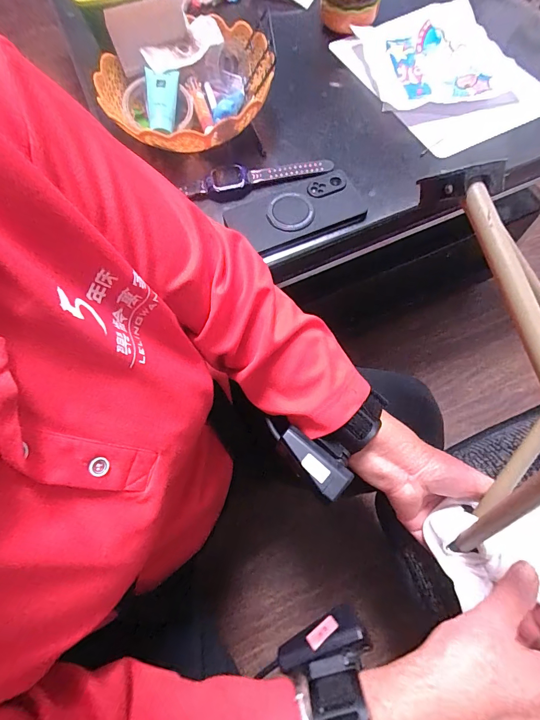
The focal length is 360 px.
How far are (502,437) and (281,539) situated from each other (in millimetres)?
480

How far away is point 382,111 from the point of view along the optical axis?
0.506 metres

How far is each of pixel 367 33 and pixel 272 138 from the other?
0.246m

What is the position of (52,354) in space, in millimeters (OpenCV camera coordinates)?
(-116, -3, 190)

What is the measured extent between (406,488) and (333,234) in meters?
0.290

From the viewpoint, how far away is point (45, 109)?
175 millimetres

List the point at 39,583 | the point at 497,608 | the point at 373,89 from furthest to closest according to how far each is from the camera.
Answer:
the point at 373,89 > the point at 497,608 > the point at 39,583

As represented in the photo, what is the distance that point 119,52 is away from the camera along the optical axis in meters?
0.461

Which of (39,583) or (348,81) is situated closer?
(39,583)

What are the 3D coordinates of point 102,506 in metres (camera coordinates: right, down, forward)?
(-0.104, 0.091, 0.222)

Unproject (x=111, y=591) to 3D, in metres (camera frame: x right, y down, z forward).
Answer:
(-0.100, 0.146, 0.227)

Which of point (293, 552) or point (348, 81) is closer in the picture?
point (348, 81)

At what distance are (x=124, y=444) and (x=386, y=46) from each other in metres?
0.671

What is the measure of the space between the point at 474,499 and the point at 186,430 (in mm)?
268

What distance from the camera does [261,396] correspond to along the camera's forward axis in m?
0.315

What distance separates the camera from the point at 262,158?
0.479 m

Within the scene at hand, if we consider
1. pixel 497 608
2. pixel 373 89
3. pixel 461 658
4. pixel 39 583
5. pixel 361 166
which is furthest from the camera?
pixel 373 89

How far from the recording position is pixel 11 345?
180 millimetres

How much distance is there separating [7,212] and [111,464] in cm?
14.7

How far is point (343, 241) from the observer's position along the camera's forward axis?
17.01 inches

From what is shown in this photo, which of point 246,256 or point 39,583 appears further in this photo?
point 246,256

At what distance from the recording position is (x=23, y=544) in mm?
185

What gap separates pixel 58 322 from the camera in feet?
0.600
